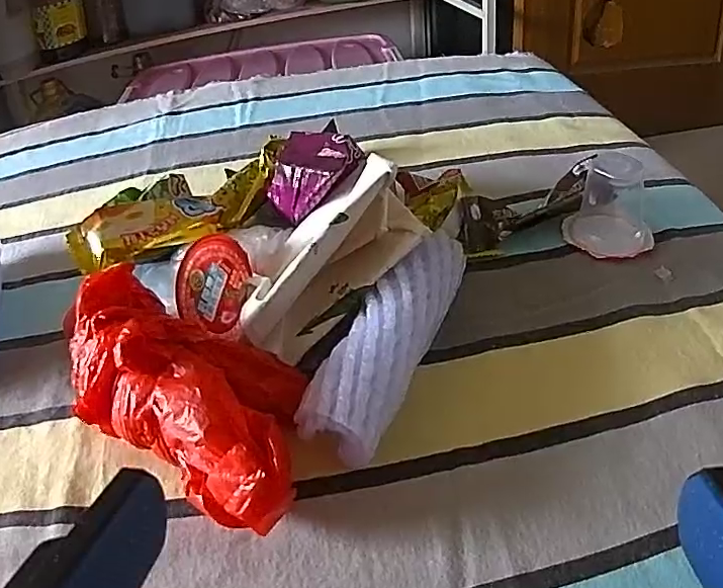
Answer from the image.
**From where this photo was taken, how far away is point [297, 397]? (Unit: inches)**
8.3 inches

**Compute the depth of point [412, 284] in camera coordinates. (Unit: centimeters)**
23.4 centimeters

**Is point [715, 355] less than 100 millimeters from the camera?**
no

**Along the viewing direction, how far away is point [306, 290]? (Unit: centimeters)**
23.4 centimeters

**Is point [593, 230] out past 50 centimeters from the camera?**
no

